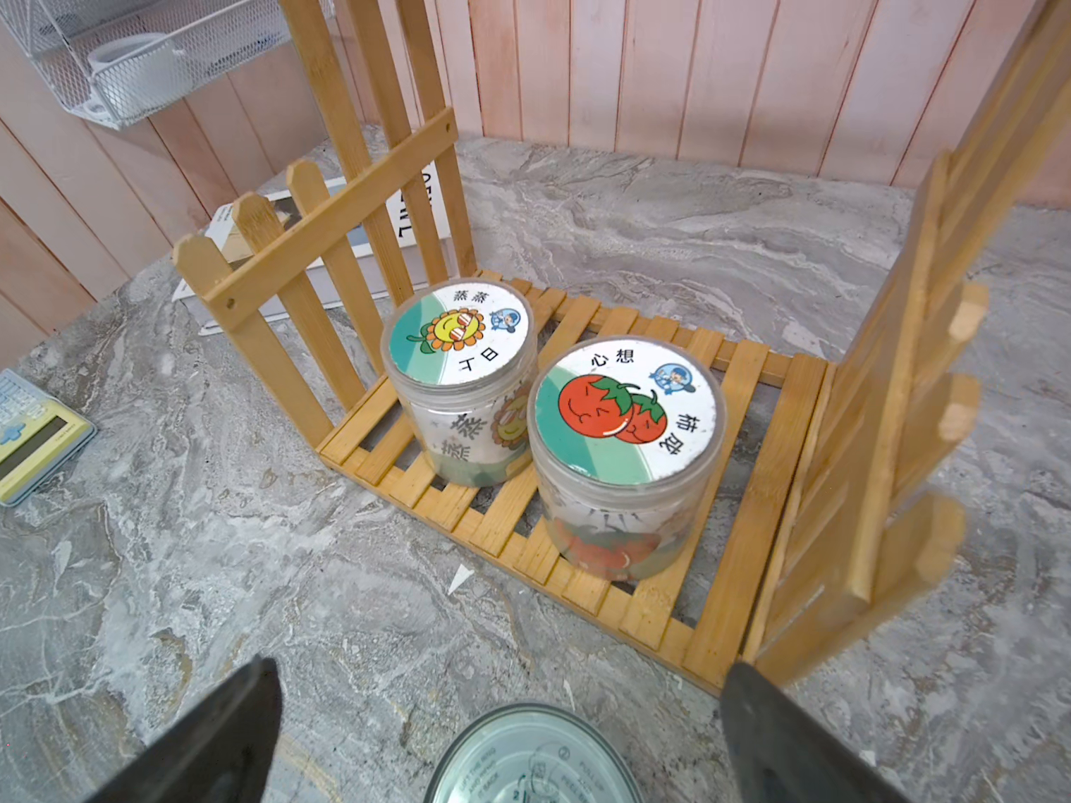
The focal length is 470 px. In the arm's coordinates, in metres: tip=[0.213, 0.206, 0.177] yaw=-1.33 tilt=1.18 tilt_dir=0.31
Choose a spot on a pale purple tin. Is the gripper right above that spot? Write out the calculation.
Pale purple tin: pixel (531, 785)
Spot straight below the gripper: (545, 753)
Error right in the picture ≈ -0.005 m
Error up in the picture ≈ -0.008 m
Picture right, in the arm's axes = (cos(yaw), sin(yaw)) = (cos(-1.33), sin(-1.33)) = (0.238, -0.971)
Picture up, in the arm's axes = (-sin(yaw), cos(yaw)) = (0.971, 0.238)
Move = error right * picture right + error up * picture up = -0.005 * (0.238, -0.971) + (-0.008) * (0.971, 0.238) = (-0.009, 0.003) m
Goal = tip + move = (0.213, 0.206) + (-0.009, 0.003) = (0.204, 0.209) m
Length of the move = sqrt((-0.009)^2 + 0.003^2) = 0.009 m
Lined up (within 0.02 m)? 0.009 < 0.02, so yes
